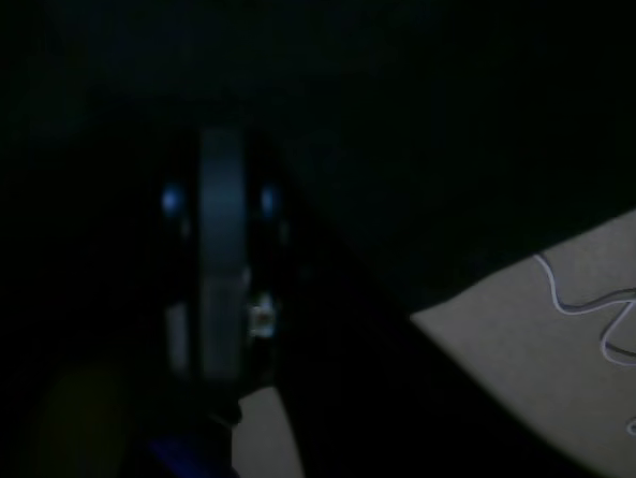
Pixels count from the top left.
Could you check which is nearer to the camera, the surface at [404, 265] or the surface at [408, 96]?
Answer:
the surface at [408, 96]
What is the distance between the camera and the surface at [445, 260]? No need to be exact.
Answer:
approximately 16 cm
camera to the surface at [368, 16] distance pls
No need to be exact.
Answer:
approximately 13 cm
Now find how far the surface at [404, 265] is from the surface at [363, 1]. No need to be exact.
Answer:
approximately 7 cm
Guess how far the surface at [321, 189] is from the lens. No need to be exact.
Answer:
approximately 15 cm
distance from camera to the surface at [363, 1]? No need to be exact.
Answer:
approximately 12 cm
